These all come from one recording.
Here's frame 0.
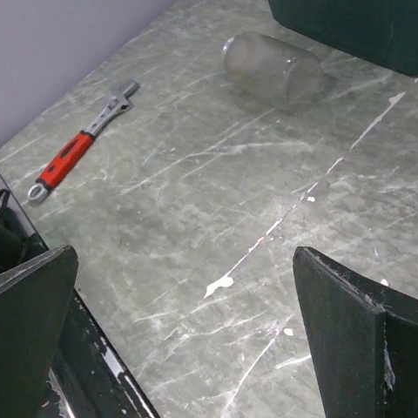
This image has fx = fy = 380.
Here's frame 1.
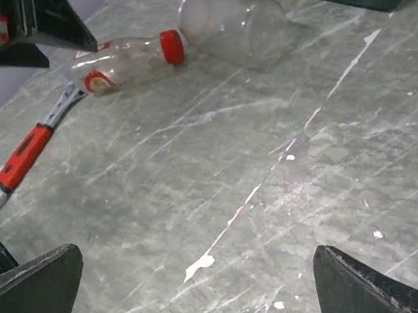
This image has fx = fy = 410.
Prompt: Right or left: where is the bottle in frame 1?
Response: left

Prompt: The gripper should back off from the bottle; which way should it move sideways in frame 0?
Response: left

